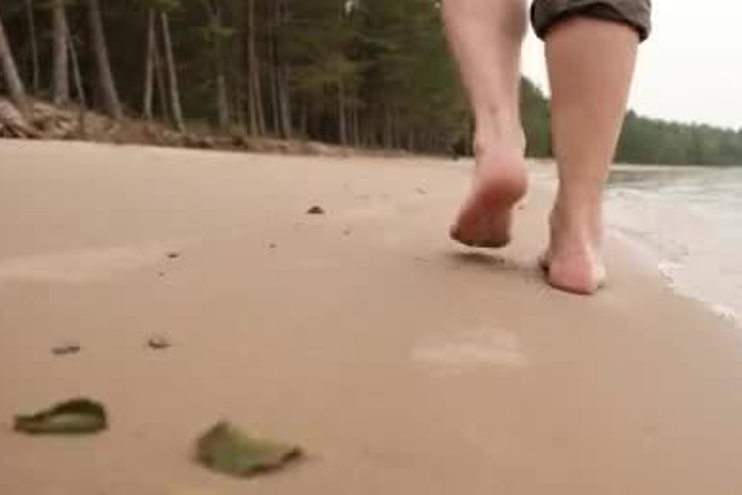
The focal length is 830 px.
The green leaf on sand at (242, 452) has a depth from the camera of 47cm.
